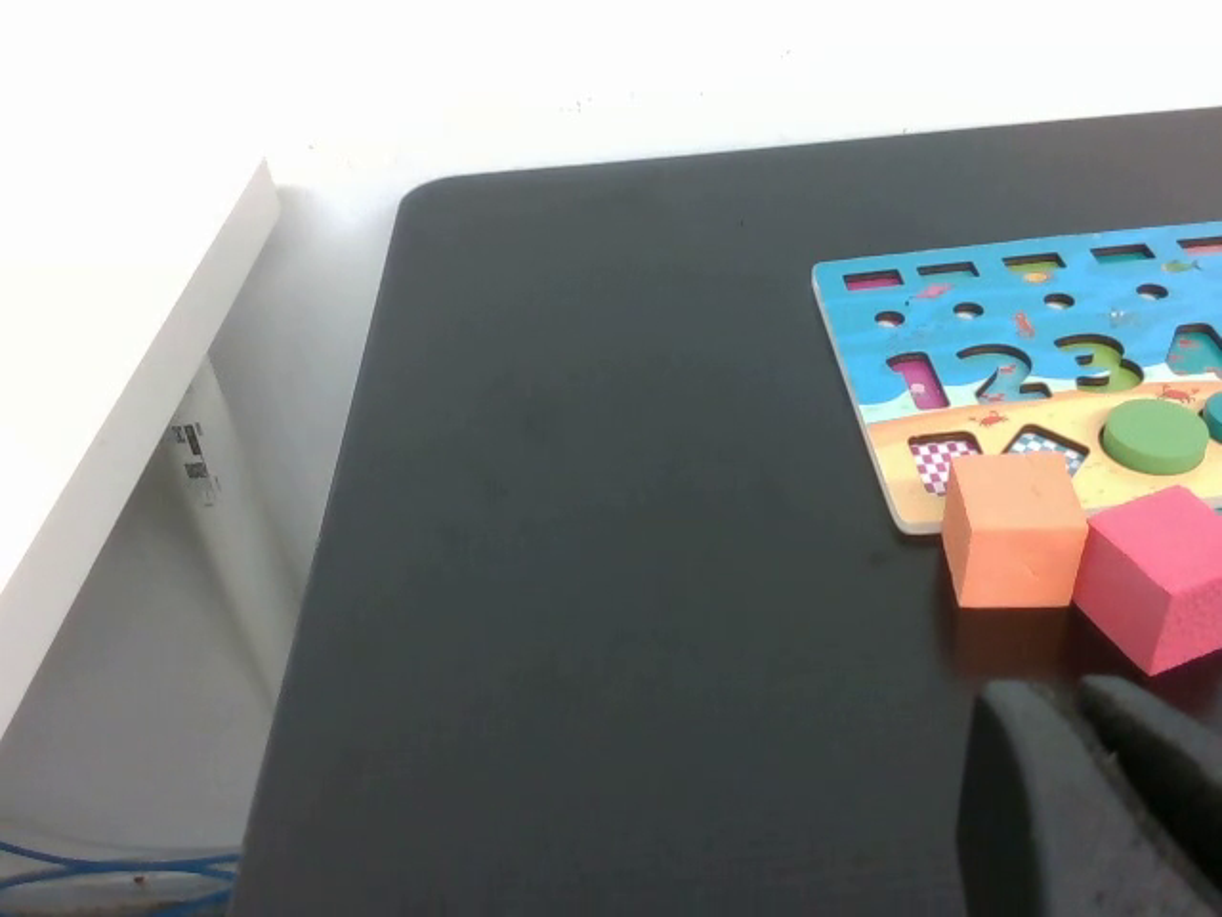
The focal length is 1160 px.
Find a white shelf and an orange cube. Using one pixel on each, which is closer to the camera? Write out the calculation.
White shelf: pixel (136, 381), depth ≈ 45.3 cm
Orange cube: pixel (1012, 535), depth ≈ 35.2 cm
Depths: 35.2 < 45.3
Closer: orange cube
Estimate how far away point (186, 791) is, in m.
0.798
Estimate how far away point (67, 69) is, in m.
0.582
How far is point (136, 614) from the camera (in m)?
0.698
